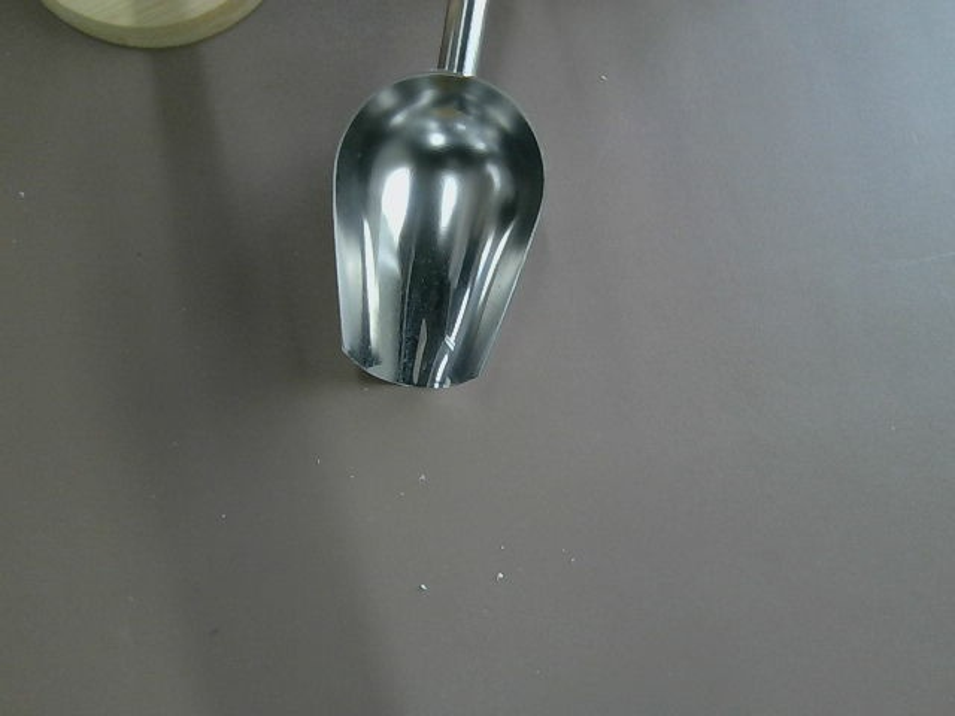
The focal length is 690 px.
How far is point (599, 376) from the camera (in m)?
0.359
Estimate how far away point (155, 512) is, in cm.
34.7
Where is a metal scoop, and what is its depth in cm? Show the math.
Pixel: (439, 164)
Edges: (334, 193), (540, 193)
Apparent size = 540 − 334 = 206 px
Physical size ≈ 9.5 cm
Depth = focal length × physical size ÷ apparent size = 690 × 9.5 ÷ 206 = 31.8 cm
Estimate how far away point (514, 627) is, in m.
0.354
